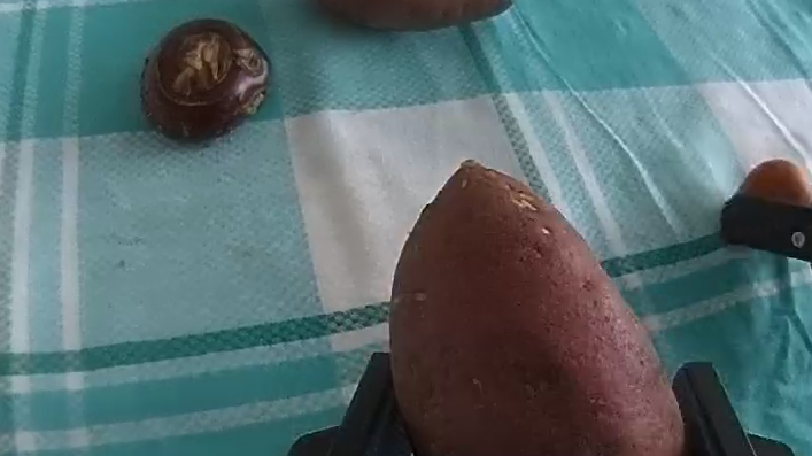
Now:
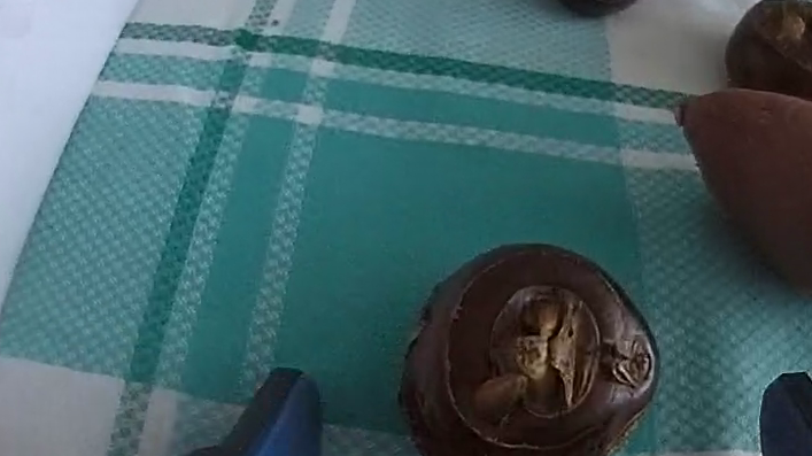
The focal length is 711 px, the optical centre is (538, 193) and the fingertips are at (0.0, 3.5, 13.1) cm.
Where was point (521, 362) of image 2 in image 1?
[189, 62]
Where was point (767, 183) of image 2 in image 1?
out of view
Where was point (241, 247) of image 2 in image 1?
[54, 71]
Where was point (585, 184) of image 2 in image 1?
[235, 2]
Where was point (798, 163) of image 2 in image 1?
out of view
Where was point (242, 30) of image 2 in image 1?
out of view
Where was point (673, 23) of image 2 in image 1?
out of view
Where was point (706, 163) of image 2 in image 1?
out of view
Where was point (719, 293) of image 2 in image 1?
[315, 38]
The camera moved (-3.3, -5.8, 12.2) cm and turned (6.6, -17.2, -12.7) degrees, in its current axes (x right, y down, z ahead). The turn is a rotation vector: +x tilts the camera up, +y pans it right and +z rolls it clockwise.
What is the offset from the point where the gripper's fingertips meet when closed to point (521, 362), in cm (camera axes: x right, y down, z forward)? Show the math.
In image 1: (189, 62)
Lens distortion: too large to triangulate
Estimated depth ≈ 11.0 cm
Right of the camera = (x - centre x) · depth / focal length = (521 - 538) · 11.0 / 711 = -0.3 cm
Down from the camera = (y - centre y) · depth / focal length = (362 - 193) · 11.0 / 711 = 2.6 cm
Offset = (right, down, depth) - fingertips = (-0.3, 2.6, 11.0) - (0.0, 3.5, 13.1) = (-0.3, -0.9, -2.1) cm
Is that point where the fingertips would close? maybe
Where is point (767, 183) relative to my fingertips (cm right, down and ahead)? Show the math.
In image 1: out of view, so can't triangulate
Estimated depth ≈ 13.9 cm
Right of the camera ≈ 4.7 cm
Down from the camera ≈ -0.2 cm
Offset = (right, down, depth) - fingertips = (4.7, -0.2, 13.9) - (0.0, 3.5, 13.1) = (4.7, -3.7, 0.8) cm
Is that point where the fingertips would close? no
